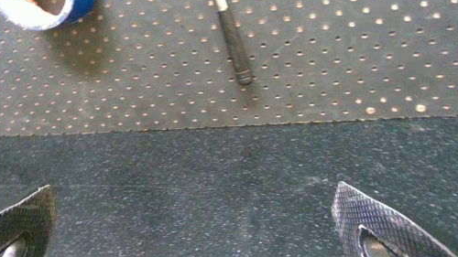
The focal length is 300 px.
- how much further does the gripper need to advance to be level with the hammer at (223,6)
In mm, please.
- 247 mm
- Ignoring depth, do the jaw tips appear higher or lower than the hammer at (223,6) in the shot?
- Lower
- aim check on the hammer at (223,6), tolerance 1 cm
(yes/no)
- No
